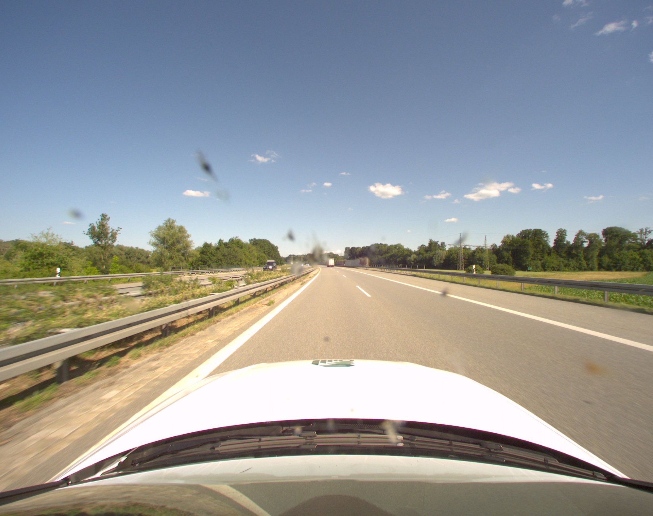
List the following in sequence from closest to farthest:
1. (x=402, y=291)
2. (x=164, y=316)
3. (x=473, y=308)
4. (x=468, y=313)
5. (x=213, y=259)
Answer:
(x=164, y=316) → (x=468, y=313) → (x=473, y=308) → (x=402, y=291) → (x=213, y=259)

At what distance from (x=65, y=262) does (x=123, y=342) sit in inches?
1049

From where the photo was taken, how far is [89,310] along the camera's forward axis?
4.09 m

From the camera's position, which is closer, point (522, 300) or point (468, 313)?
point (468, 313)

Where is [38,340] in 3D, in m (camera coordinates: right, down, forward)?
(-3.31, 0.94, 2.99)

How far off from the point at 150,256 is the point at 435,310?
2859 inches

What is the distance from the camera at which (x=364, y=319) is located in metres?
6.78

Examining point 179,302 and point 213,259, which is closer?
point 179,302

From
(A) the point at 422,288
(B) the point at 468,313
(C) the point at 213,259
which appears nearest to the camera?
(B) the point at 468,313

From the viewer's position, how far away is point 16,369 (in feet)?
8.24

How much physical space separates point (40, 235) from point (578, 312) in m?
38.4

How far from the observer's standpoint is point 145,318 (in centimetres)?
421

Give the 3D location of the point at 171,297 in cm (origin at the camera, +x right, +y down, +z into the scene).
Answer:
(-347, 88, 579)

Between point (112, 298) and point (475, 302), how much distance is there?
415 inches

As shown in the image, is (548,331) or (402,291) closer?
(548,331)

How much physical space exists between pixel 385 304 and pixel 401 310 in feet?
4.01

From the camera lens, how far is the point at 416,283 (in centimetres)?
1827

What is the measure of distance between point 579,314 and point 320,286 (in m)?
13.4

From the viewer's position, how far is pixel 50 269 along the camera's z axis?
20266mm

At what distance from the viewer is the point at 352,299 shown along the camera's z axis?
11.0 metres

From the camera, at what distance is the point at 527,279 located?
12.1m

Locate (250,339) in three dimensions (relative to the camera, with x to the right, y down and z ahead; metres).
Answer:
(-1.55, 1.64, 5.24)

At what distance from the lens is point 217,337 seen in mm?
5652
